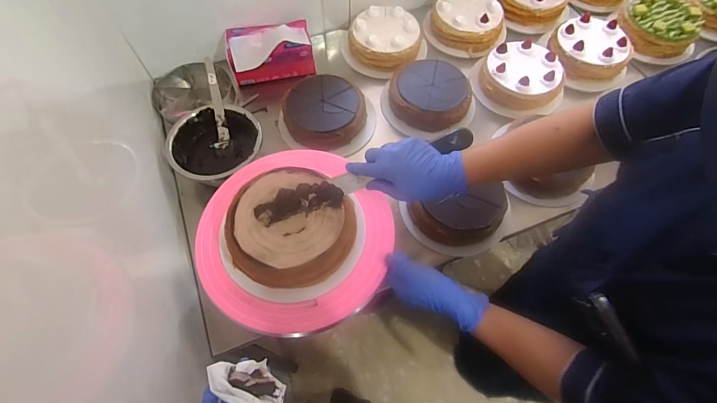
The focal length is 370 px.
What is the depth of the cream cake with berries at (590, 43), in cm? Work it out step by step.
Opposite edges: (547, 46), (632, 46)
Actual size ≈ 20.2 cm
Size in the image = 632 - 547 = 85 px
Distance = focal length * actual size / size in the image = 370 * 20.2 / 85 = 87.9 cm
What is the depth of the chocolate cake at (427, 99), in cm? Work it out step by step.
Opposite edges: (379, 101), (474, 101)
Actual size ≈ 21.6 cm
Size in the image = 474 - 379 = 95 px
Distance = focal length * actual size / size in the image = 370 * 21.6 / 95 = 84.1 cm
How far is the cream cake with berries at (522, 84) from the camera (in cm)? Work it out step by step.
Opposite edges: (468, 78), (565, 78)
Actual size ≈ 22.0 cm
Size in the image = 565 - 468 = 97 px
Distance = focal length * actual size / size in the image = 370 * 22.0 / 97 = 83.9 cm
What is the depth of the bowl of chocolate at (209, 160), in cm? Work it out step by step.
Opposite edges: (164, 143), (262, 143)
Actual size ≈ 19.1 cm
Size in the image = 262 - 164 = 98 px
Distance = focal length * actual size / size in the image = 370 * 19.1 / 98 = 72.1 cm
